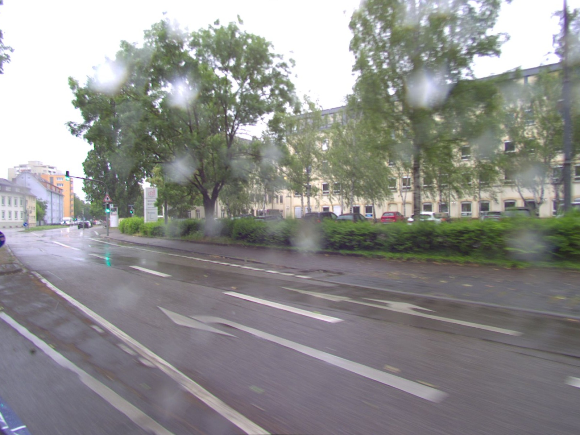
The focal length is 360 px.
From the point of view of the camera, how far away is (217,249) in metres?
19.5

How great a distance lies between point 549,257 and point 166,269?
11.6 meters

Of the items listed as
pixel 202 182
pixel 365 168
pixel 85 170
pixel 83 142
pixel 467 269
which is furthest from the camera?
pixel 85 170

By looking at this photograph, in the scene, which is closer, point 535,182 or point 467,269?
point 467,269

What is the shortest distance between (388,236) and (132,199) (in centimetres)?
6628

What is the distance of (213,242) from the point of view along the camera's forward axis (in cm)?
2118

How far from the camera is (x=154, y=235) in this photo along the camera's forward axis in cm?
2878

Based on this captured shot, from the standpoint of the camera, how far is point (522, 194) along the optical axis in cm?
4670

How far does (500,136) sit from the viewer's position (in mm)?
12964

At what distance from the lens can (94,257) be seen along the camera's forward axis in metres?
15.7

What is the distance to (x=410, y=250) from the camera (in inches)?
526

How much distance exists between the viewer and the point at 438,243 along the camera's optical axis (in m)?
12.7

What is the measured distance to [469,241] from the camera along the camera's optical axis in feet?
39.3

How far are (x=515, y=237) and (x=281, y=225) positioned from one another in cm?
956

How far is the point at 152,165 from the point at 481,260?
18632 mm

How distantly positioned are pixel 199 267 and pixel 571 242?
37.4 ft

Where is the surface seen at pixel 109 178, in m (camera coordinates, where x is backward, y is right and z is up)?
(-66.79, -34.08, 7.22)

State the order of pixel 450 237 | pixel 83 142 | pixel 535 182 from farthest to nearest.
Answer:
1. pixel 535 182
2. pixel 83 142
3. pixel 450 237

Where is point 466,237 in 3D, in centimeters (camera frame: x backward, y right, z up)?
(-1248, 595, -67)

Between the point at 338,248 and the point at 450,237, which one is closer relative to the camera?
the point at 450,237

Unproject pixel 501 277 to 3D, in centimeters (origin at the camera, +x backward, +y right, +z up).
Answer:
(-1024, 584, -162)

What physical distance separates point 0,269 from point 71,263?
2663 millimetres

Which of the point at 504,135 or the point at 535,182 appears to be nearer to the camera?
the point at 504,135
